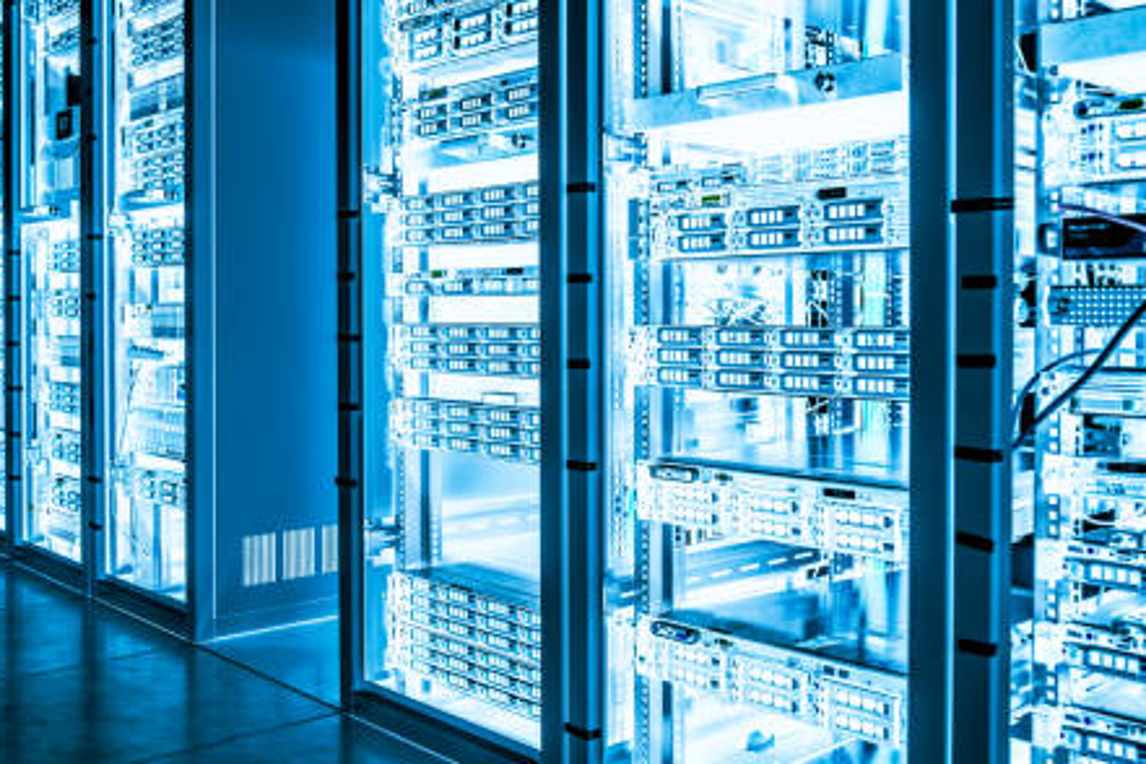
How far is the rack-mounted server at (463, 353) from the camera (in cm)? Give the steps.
Opposite edges: (403, 348), (540, 352)
Physical size ≈ 34.6 cm
Size in pixels = √((540 − 403)² + (352 − 348)²) = 137 px
Focal length ≈ 1120 px
Distance from the camera = focal length × physical size / size in pixels = 1120 × 34.6 / 137 = 282.9 cm
